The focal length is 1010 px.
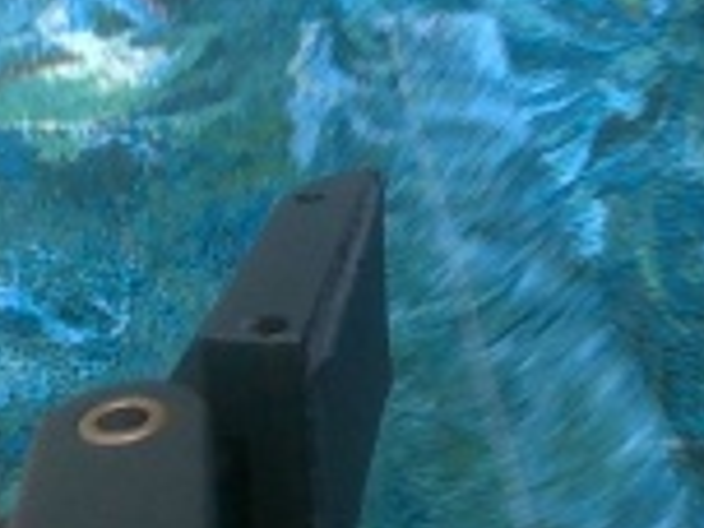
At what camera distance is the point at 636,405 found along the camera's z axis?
13.8cm

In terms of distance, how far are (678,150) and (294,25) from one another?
0.218 ft

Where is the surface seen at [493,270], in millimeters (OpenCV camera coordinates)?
(21, 1, 147)

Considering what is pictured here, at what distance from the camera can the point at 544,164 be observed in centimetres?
15.6

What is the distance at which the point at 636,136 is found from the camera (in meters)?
0.158

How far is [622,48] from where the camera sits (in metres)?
0.167

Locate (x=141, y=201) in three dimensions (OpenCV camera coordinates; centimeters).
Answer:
(-3.0, -0.9, 15.3)

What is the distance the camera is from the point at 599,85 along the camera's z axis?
16.4 cm

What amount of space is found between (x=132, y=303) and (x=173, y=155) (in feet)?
0.077

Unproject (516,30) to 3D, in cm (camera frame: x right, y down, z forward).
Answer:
(2.8, -4.0, 16.8)

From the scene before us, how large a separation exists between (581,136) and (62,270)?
0.265ft

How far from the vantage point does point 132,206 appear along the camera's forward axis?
6.03 inches

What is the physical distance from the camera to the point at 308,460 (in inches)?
3.00

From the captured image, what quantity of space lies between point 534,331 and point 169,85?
69 mm

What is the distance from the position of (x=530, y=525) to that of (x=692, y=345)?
0.118ft

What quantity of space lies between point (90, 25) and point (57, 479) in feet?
0.372

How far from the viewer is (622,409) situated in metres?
0.138

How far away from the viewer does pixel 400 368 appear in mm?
140
